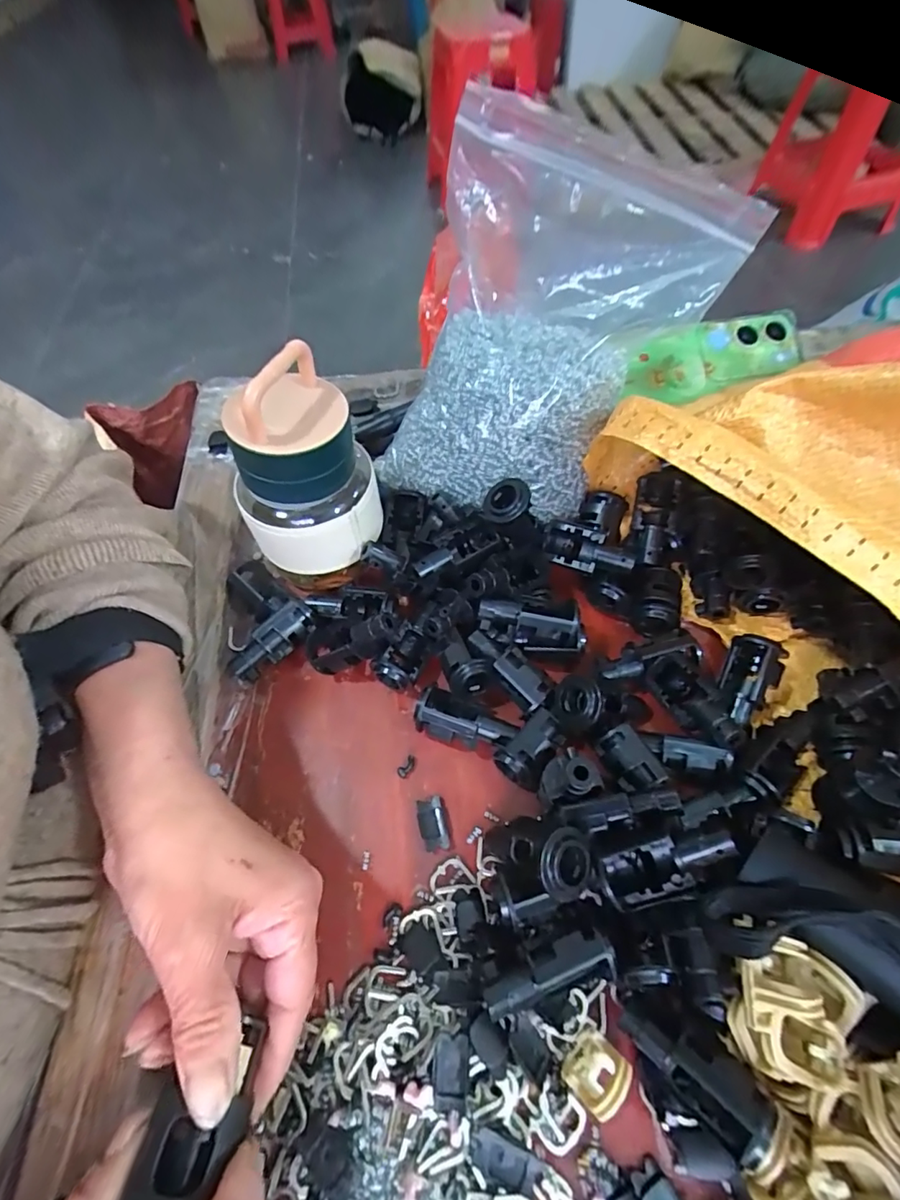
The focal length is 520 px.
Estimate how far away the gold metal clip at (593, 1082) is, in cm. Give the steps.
Opposite edges: (569, 1050), (622, 1106)
Physical size ≈ 2.9 cm
Size in pixels = √((622 - 569)² + (1106 - 1050)²) = 77 px
Depth = focal length · physical size / size in pixels = 520 · 2.9 / 77 = 19.6 cm
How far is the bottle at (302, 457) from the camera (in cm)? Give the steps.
Opposite edges: (261, 369), (344, 571)
Physical size ≈ 11.8 cm
Size in pixels = √((344 - 261)² + (571 - 369)²) = 218 px
Depth = focal length · physical size / size in pixels = 520 · 11.8 / 218 = 28.1 cm
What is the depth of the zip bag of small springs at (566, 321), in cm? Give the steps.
Opposite edges: (622, 141), (537, 515)
Physical size ≈ 20.8 cm
Size in pixels = √((622 - 537)² + (515 - 141)²) = 384 px
Depth = focal length · physical size / size in pixels = 520 · 20.8 / 384 = 28.2 cm
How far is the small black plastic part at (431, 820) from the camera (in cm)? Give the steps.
Opposite edges: (427, 798), (438, 851)
Physical size ≈ 2.7 cm
Size in pixels = √((438 - 427)² + (851 - 798)²) = 54 px
Depth = focal length · physical size / size in pixels = 520 · 2.7 / 54 = 26.0 cm
